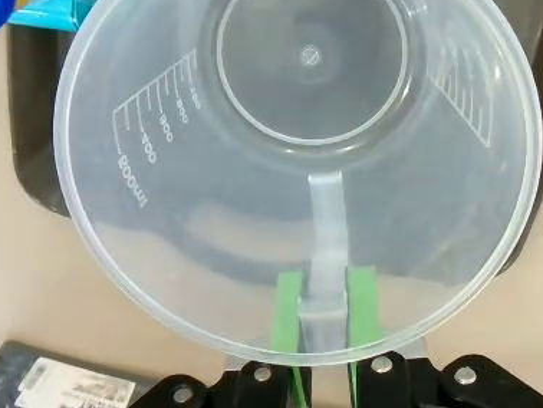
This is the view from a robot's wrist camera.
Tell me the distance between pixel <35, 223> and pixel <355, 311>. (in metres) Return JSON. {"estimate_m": 0.274}
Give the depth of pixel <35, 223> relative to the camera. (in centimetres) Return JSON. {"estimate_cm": 32.8}
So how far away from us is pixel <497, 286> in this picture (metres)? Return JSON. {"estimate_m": 0.317}
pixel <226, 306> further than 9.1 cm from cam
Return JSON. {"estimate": true}
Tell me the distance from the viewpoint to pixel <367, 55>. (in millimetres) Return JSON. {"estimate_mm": 202}
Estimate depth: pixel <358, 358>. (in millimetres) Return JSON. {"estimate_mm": 107}
